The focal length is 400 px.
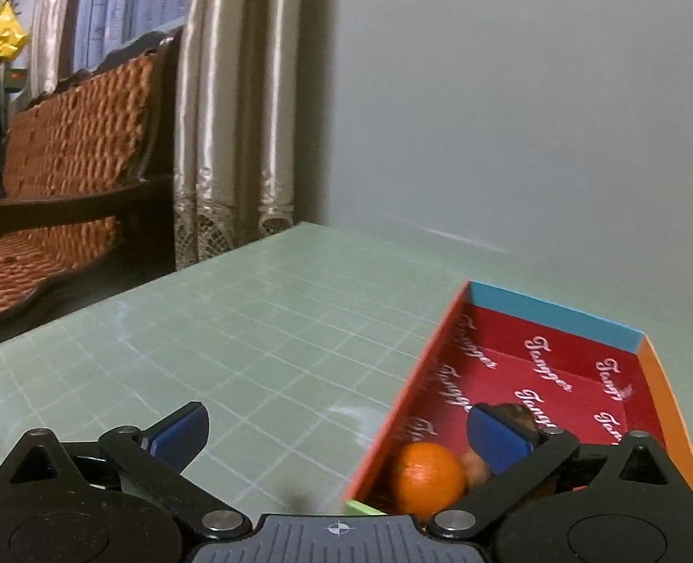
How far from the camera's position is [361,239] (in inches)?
23.10

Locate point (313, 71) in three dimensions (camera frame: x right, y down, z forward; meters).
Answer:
(-0.056, -0.374, 0.634)

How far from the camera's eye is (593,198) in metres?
0.458

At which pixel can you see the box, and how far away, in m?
(560, 324), 0.291 m

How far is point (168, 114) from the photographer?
0.673m

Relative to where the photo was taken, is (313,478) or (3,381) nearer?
(313,478)

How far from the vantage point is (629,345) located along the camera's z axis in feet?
0.863

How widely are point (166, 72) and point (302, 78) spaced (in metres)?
0.278

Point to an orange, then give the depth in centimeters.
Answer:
(427, 477), 15.8 centimeters

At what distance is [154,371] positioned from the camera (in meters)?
0.262

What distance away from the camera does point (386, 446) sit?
0.162m

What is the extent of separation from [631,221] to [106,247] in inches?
36.27

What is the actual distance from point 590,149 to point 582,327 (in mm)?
303

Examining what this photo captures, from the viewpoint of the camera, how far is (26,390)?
21.4cm

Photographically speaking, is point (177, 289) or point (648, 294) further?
point (648, 294)

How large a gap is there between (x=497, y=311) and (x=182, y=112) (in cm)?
57.0

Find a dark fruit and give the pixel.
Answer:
[517, 414]

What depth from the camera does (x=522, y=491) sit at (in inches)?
2.56

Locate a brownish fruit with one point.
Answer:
(475, 467)

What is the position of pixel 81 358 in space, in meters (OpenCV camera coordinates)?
(-0.212, 0.058, 0.262)

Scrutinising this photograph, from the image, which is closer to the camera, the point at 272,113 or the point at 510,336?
the point at 510,336

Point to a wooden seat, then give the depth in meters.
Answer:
(59, 157), 0.918 meters
